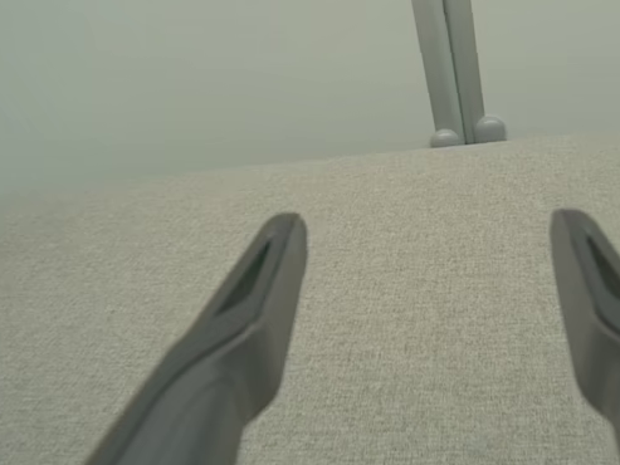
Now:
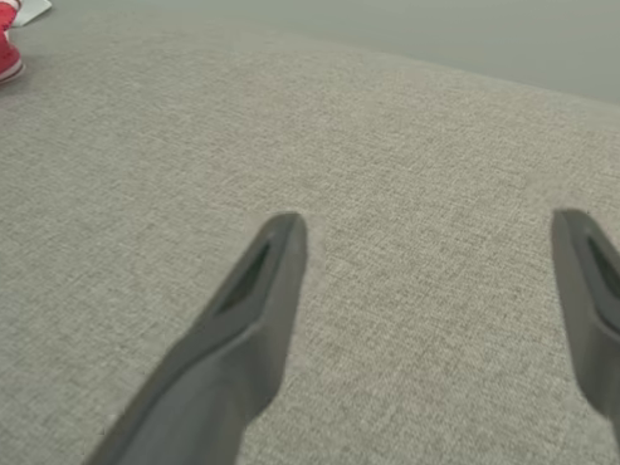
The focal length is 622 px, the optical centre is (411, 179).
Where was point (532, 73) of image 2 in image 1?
[337, 150]
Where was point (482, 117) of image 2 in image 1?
[296, 186]
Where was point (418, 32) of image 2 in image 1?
[239, 147]
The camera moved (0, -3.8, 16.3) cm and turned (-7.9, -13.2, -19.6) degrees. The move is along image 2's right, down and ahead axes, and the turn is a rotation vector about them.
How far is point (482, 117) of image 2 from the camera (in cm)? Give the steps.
Same point in image 1: (296, 186)
Lens distortion: small
With the camera's turn undone = (296, 186) rotated by (7.9, 13.2, 19.6) degrees = (457, 87)
Disparity in y = 87 - 117 = -30 px
Pixels from centre = 87 - 179 = -92 px
Depth = (focal length * move down - pixels from centre * move ahead) / disparity = (622 * (-3.8) - (-92) * 16.3) / (-30) = (-2363.6 - (-1499.6)) / (-30) = -864 / (-30) = 28.8 cm
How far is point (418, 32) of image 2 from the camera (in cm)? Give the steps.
Same point in image 1: (239, 147)
Lens distortion: small
With the camera's turn undone = (239, 147) rotated by (7.9, 13.2, 19.6) degrees = (417, 32)
Disparity in x = 417 - 418 = -1 px, too small to triangulate
Estimated depth ≈ 67.5 cm
